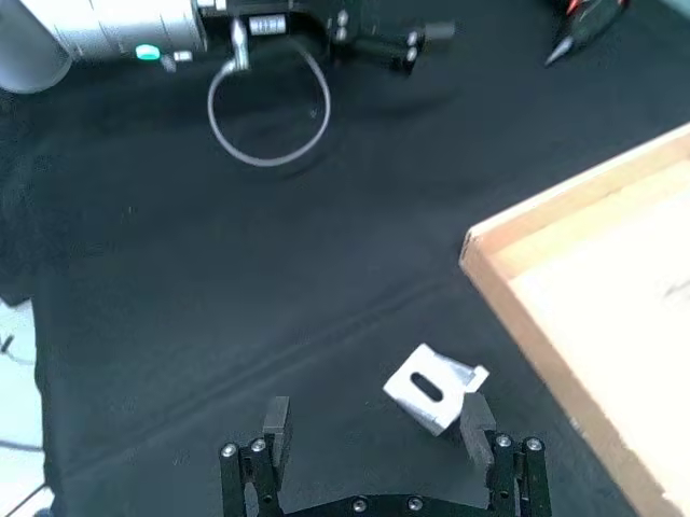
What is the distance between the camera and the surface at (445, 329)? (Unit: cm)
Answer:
It's 26.2 cm away.
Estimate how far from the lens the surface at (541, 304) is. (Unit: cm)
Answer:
26.4 cm from the camera.
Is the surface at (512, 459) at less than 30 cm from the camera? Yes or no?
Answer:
Yes
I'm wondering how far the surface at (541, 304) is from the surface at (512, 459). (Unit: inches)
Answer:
~6.2 in
